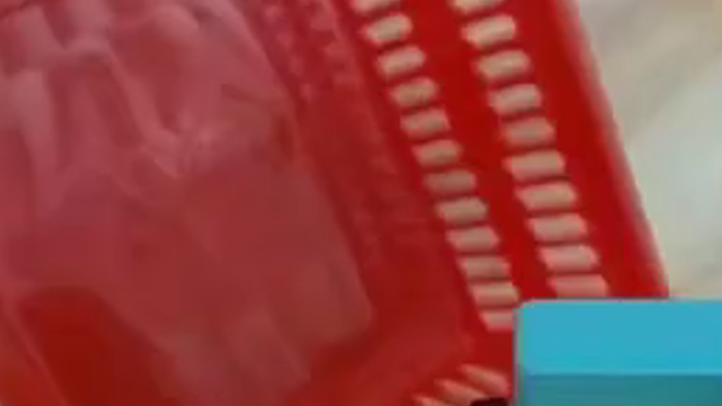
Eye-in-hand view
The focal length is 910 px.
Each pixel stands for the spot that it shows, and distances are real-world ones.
As the crow flies, point (692, 331) to point (387, 273) is 11.9 cm.
Point (387, 273) is at a depth of 20.7 cm.
Out of point (516, 119) and point (670, 91), closest to the camera is point (516, 119).
Seen from the camera, point (692, 331) lies at a depth of 9.1 cm.
Point (524, 12) appears at a camera distance of 17.3 cm.
